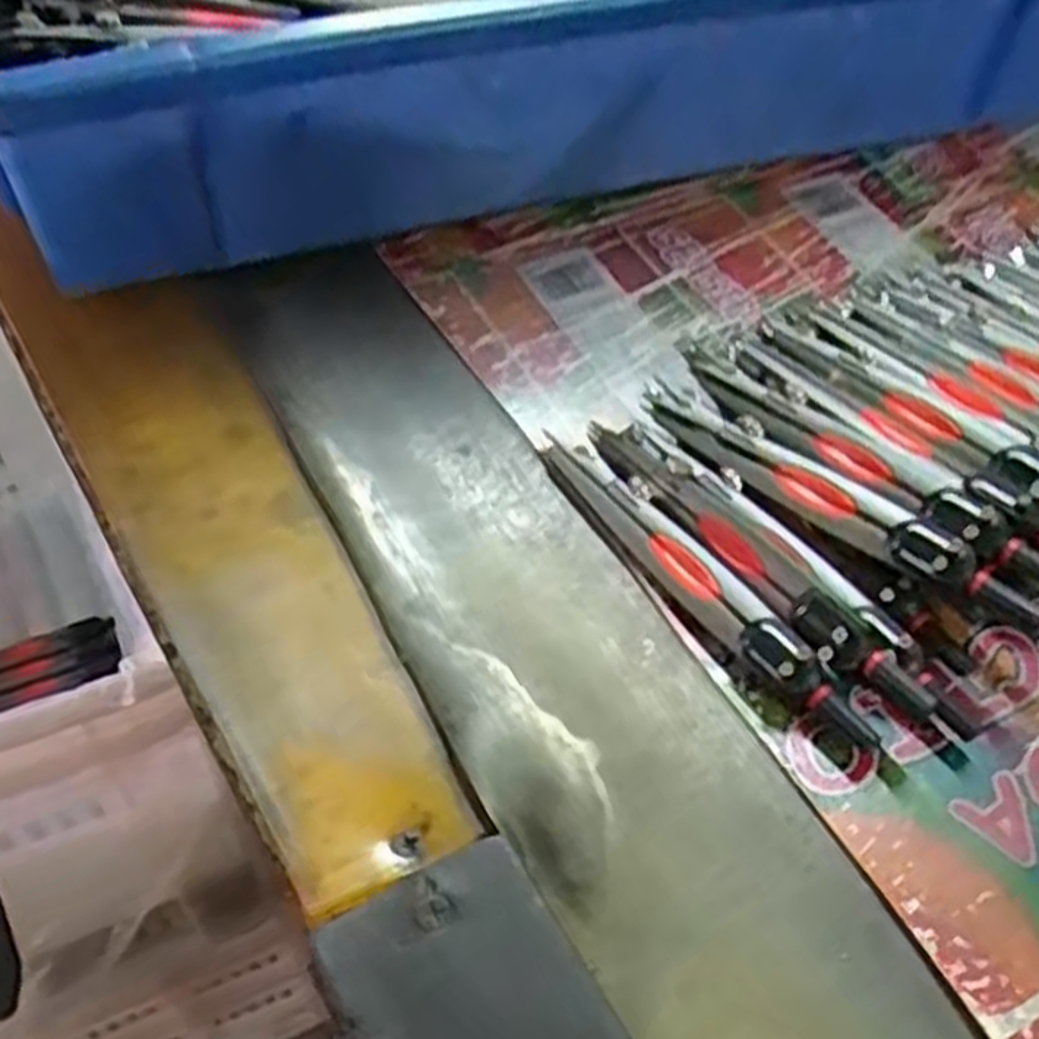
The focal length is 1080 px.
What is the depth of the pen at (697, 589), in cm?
28.8
